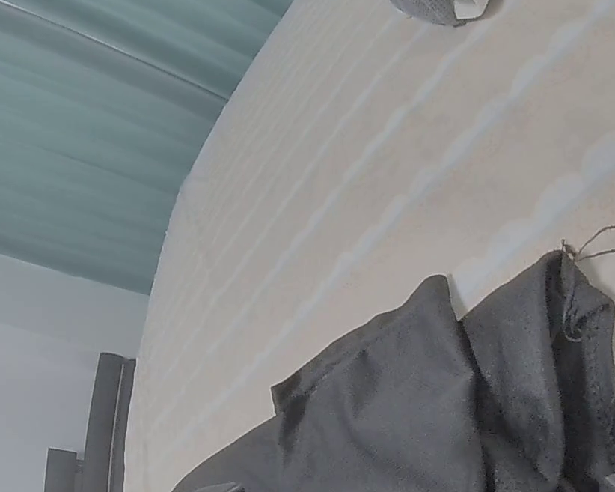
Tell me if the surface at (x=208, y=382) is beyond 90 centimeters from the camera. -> No.
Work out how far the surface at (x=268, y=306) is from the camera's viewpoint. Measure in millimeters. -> 373 millimeters.
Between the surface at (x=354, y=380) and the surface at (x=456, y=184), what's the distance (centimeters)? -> 11.9 centimeters.
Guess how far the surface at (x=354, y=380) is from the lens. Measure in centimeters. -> 19.7 centimeters.
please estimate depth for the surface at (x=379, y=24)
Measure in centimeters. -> 39.1 centimeters.
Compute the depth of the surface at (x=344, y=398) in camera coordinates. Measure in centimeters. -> 19.7 centimeters.
